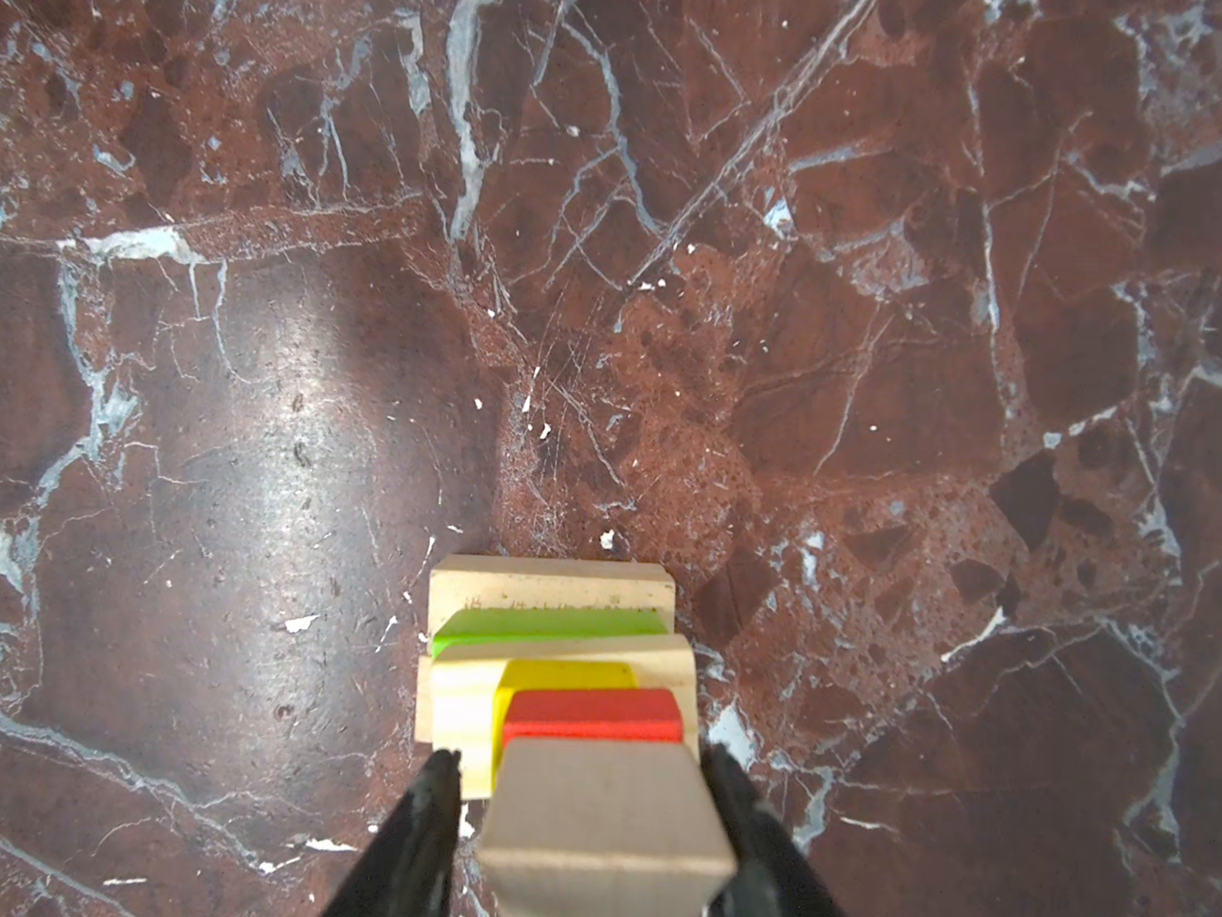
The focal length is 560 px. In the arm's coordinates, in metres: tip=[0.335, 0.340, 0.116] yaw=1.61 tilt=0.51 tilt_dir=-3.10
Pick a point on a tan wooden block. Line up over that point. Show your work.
Tan wooden block: pixel (602, 848)
Going straight down, the gripper lands at: (566, 776)
Error right in the picture ≈ 0.005 m
Error up in the picture ≈ 0.002 m
Picture right, in the arm's axes = (cos(yaw), sin(yaw)) = (cos(1.61), sin(1.61)) = (-0.039, 0.999)
Picture up, in the arm's axes = (-sin(yaw), cos(yaw)) = (-0.999, -0.039)
Move = error right × picture right + error up × picture up = 0.005 × (-0.039, 0.999) + 0.002 × (-0.999, -0.039) = (-0.002, 0.005) m
Target = tip + move = (0.335, 0.340) + (-0.002, 0.005) = (0.333, 0.345) m
Distance to move = √((-0.002)² + 0.005²) = 0.005 m
Lined up to begin with (within 0.02 m)? 0.005 < 0.02, so yes
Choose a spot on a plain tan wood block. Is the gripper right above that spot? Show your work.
Plain tan wood block: pixel (464, 675)
Going straight down, the gripper lands at: (566, 776)
Error right in the picture ≈ -0.024 m
Error up in the picture ≈ 0.006 m
Picture right, in the arm's axes = (cos(yaw), sin(yaw)) = (cos(1.61), sin(1.61)) = (-0.039, 0.999)
Picture up, in the arm's axes = (-sin(yaw), cos(yaw)) = (-0.999, -0.039)
Move = error right × picture right + error up × picture up = -0.024 × (-0.039, 0.999) + 0.006 × (-0.999, -0.039) = (-0.005, -0.024) m
Target = tip + move = (0.335, 0.340) + (-0.005, -0.024) = (0.330, 0.316) m
Distance to move = √((-0.005)² + (-0.024)²) = 0.025 m
Lined up (within 0.02 m)? 0.025 ≥ 0.02, so no
